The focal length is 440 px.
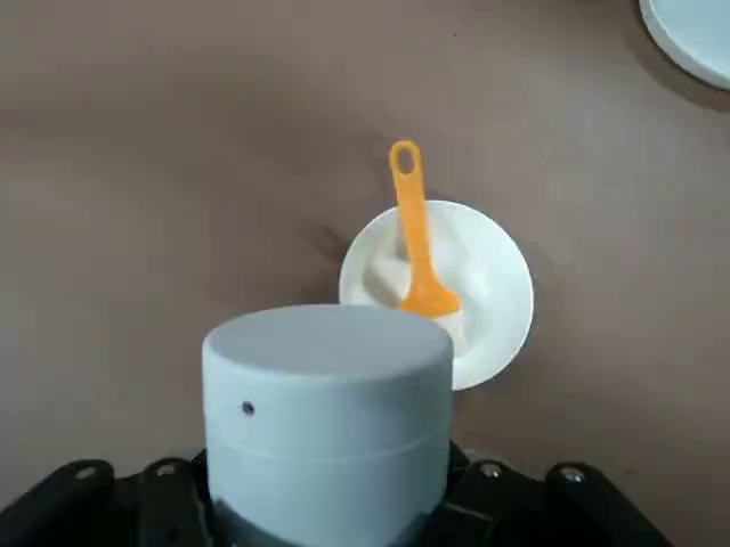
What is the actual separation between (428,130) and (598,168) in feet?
0.459

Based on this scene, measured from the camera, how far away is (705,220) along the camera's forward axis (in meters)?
0.348

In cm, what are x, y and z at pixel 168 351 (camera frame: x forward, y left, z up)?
(28.5, 12.9, -4.7)

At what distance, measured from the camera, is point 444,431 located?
98mm

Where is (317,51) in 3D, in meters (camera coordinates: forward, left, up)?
(0.358, 0.040, 0.186)

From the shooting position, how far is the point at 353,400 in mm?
79

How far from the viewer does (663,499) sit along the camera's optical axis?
28.8cm

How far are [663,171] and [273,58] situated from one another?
32.8 centimetres

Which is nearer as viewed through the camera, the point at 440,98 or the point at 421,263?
the point at 421,263

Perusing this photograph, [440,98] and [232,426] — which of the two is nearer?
[232,426]

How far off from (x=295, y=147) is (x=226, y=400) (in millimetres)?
277

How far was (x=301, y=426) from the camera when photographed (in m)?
0.079

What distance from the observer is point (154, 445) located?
0.885 ft

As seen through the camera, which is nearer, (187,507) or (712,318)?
(187,507)

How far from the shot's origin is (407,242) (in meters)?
0.282

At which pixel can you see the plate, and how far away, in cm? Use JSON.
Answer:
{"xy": [689, 33], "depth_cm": 38.3}

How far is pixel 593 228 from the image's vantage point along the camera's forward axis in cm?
33.7

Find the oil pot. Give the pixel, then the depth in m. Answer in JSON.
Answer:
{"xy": [324, 422], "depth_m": 0.079}

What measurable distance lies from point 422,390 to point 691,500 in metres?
0.313
